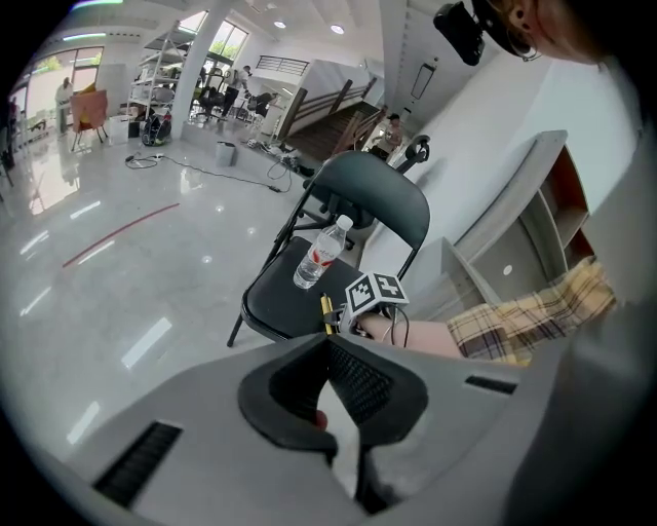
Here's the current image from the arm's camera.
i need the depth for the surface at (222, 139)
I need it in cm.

152.9 centimetres

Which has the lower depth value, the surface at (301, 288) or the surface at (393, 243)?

the surface at (301, 288)

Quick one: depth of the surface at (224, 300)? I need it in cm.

65.8 centimetres

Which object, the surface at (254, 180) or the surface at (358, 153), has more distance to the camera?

the surface at (254, 180)

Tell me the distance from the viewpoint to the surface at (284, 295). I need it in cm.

37.9 centimetres

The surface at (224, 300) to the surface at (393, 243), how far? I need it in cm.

102.5 centimetres

